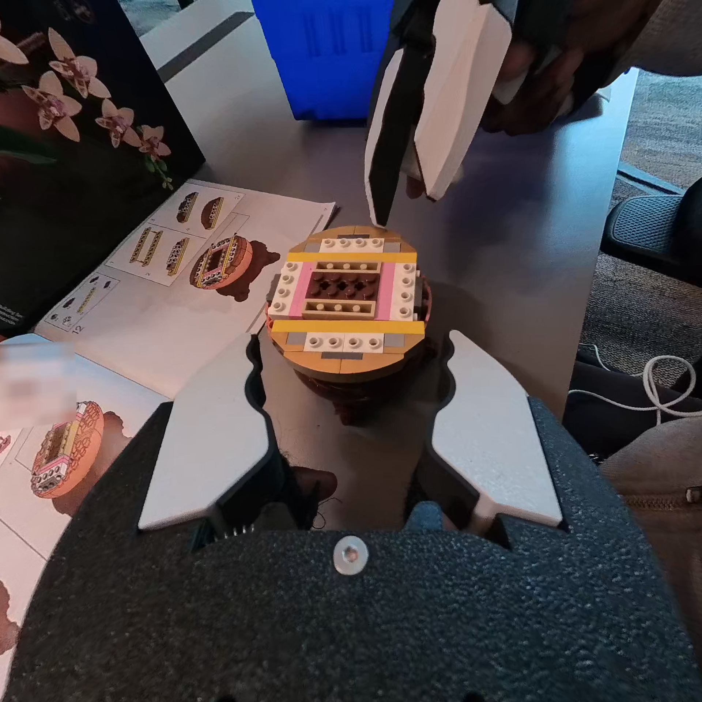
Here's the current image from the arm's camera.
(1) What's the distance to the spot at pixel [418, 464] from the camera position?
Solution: 15.5cm
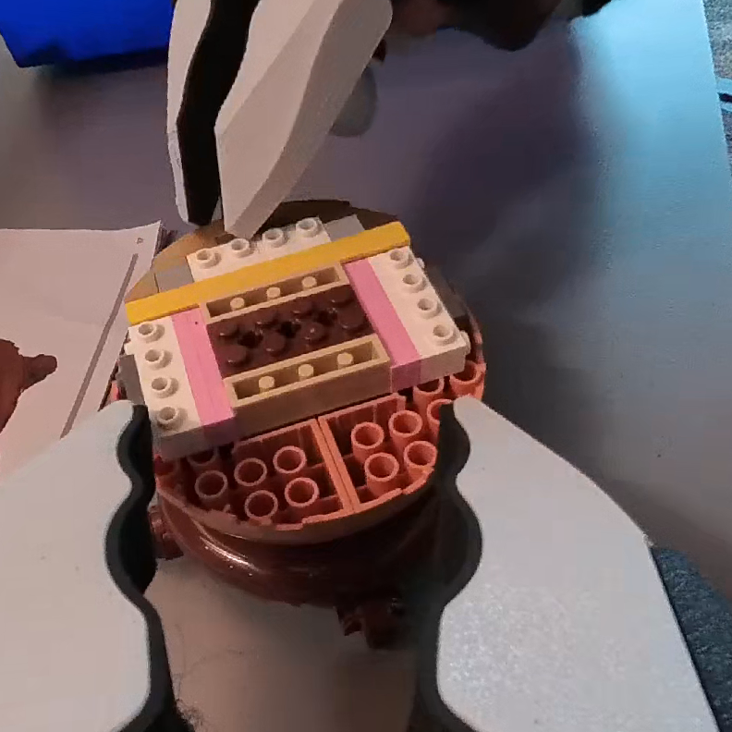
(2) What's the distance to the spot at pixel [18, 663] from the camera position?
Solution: 7.1cm
